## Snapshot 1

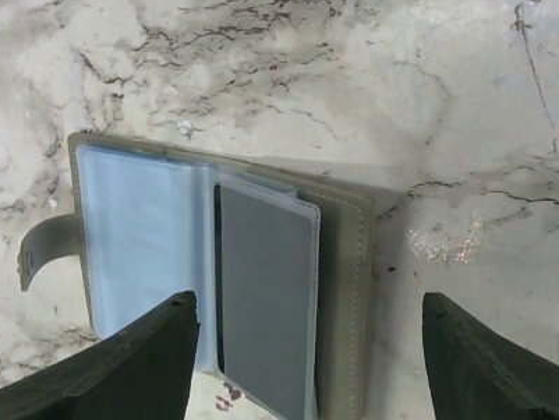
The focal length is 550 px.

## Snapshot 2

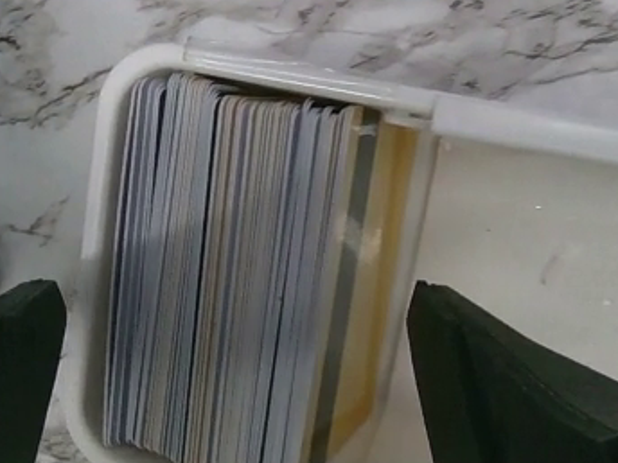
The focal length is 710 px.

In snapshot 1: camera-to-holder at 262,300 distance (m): 0.207
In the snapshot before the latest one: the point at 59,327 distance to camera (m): 0.316
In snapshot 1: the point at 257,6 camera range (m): 0.198
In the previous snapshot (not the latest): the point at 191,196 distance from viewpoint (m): 0.224
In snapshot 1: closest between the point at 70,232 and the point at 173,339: point at 173,339
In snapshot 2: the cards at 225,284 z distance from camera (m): 0.148
